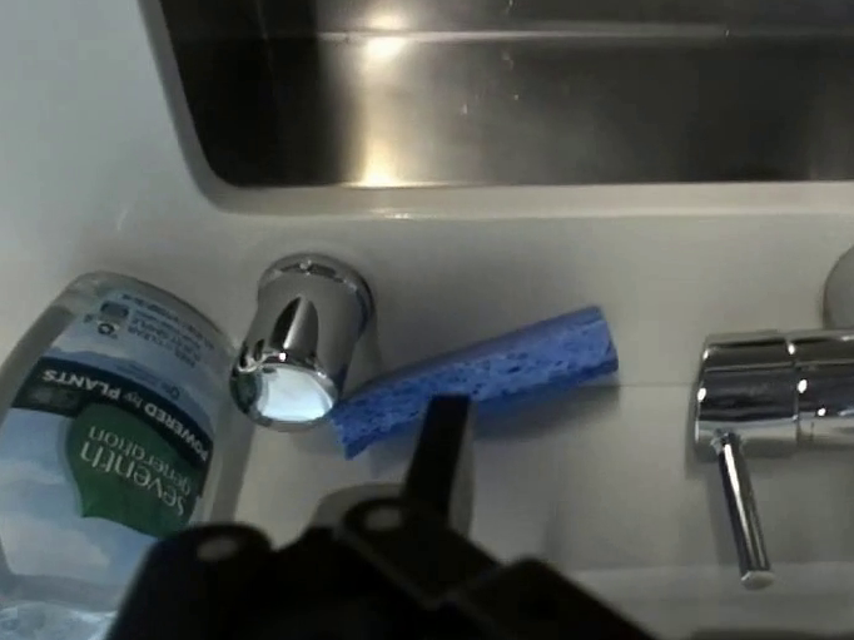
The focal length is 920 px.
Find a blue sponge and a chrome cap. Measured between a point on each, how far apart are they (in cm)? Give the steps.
Blue sponge: pixel (482, 375), depth ≈ 34.2 cm
Chrome cap: pixel (303, 336), depth ≈ 35.0 cm
Gap across the image ≈ 7.0 cm
Depth gap = 35.0 - 34.2 = 0.8 cm
Distance = sqrt(gap across the image^2 + depth gap^2) = sqrt(7.0^2 + 0.8^2) = 7.0 cm
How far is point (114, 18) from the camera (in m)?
0.31
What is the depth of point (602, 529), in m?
0.38
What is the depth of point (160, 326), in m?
0.37
